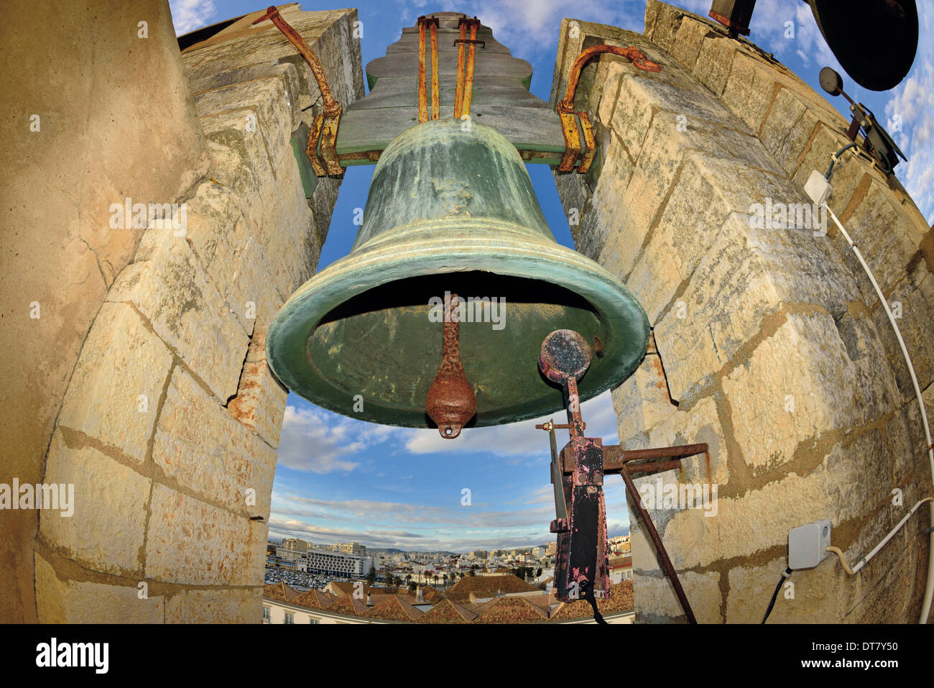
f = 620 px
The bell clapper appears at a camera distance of 1.6 m.
